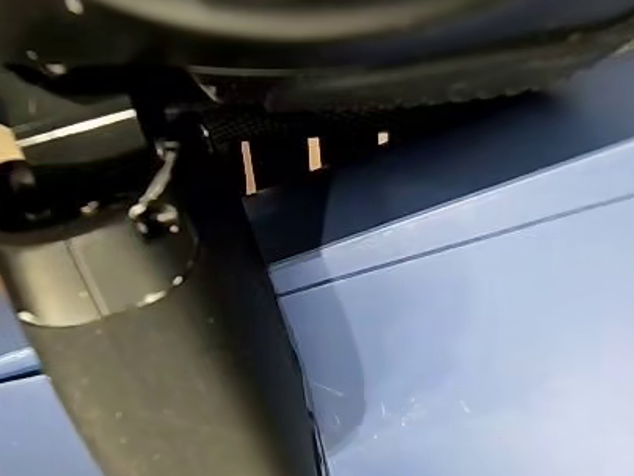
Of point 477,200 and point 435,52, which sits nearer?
point 435,52

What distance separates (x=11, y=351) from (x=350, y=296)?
0.08 meters

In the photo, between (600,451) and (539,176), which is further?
(600,451)

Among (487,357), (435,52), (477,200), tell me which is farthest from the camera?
(487,357)

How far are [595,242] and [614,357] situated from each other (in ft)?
0.11

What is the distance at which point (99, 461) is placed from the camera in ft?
0.24

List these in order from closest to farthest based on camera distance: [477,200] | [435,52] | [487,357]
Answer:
[435,52]
[477,200]
[487,357]

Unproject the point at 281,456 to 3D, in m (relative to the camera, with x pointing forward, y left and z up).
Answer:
(0.074, 0.006, -0.035)

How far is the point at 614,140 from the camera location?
7.3cm

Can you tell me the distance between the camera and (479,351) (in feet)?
0.33

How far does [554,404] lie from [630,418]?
19mm

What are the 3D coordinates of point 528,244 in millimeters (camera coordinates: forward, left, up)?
(81, -35, -1)

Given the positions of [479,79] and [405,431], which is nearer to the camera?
[479,79]

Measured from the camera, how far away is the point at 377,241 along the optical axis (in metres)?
0.08

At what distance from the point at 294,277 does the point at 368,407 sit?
0.05 m

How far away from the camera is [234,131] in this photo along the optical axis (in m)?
0.08

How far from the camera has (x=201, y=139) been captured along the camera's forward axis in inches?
2.62

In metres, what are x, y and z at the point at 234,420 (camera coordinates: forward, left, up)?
(0.068, 0.012, -0.027)

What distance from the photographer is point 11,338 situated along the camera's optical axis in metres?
0.11

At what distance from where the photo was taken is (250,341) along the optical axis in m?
0.07

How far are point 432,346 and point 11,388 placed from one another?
96 millimetres

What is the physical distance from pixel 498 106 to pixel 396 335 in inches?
1.82

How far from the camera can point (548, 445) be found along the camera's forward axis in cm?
11.9
